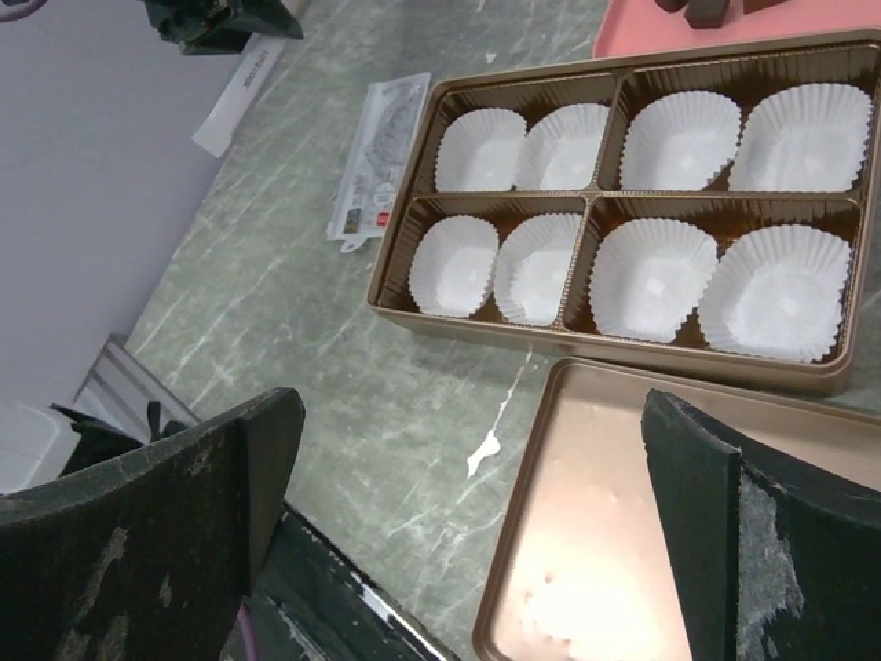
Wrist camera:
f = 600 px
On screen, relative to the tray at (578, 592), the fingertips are higher.
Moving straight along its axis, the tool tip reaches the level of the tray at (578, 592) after 2.9 centimetres.
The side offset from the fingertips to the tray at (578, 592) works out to 5.8 centimetres to the right.
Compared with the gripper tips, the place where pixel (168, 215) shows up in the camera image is higher.
